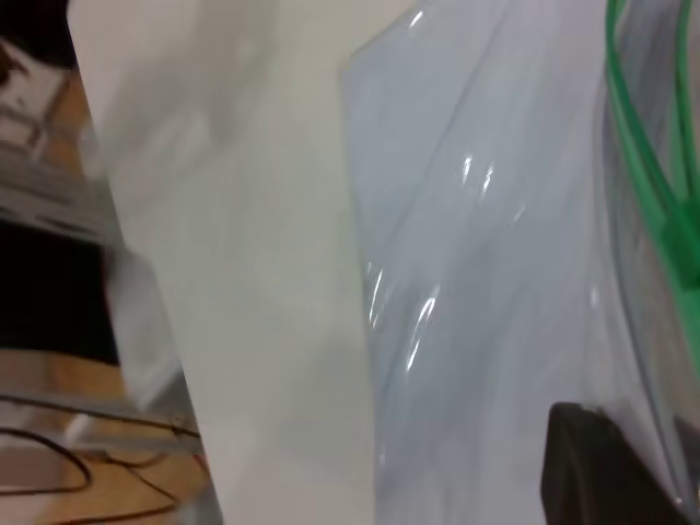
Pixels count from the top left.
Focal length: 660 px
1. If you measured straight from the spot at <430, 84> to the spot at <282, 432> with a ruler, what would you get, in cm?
17.1
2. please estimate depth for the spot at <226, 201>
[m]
0.385
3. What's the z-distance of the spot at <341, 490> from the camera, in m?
0.275
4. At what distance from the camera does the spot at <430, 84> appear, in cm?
29.2
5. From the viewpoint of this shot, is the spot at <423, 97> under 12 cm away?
no
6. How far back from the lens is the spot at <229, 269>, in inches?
14.6
